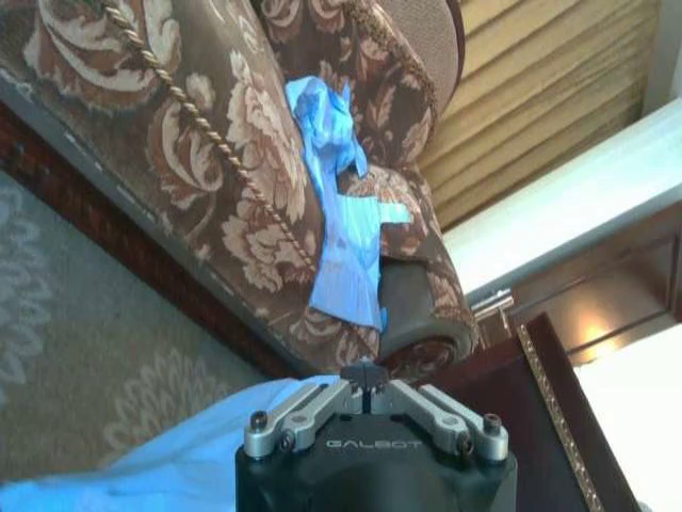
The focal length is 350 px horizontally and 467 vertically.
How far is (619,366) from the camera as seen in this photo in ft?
7.741

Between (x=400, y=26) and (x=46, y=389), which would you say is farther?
(x=400, y=26)

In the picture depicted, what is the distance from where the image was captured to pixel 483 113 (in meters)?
2.574

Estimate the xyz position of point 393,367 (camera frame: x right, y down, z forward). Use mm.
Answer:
(164, 282, 1207)

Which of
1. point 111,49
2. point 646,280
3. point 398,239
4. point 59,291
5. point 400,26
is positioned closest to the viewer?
point 111,49

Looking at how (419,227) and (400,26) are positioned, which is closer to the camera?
(419,227)

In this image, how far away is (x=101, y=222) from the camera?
26.82 inches

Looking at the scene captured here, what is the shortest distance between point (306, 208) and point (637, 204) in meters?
2.080

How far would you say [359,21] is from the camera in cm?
116.1

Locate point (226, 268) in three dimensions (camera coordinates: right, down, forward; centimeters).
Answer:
(-24.4, 1.3, 70.1)

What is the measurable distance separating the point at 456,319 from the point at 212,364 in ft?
2.590

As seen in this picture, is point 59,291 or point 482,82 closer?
point 59,291

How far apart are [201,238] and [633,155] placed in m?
2.486

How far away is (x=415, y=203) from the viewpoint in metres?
1.321

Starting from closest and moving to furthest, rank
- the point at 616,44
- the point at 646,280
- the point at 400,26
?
1. the point at 400,26
2. the point at 646,280
3. the point at 616,44

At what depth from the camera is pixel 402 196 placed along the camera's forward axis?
4.238 ft

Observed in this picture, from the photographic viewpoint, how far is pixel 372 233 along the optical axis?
1.134m

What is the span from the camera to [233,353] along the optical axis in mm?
1125

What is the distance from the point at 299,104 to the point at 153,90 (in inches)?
20.06

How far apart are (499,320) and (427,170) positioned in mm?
1110

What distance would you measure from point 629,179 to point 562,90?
30.43 inches

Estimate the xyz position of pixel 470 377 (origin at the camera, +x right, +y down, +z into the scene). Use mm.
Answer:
(186, 132, 519)

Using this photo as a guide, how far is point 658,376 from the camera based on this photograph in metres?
2.238
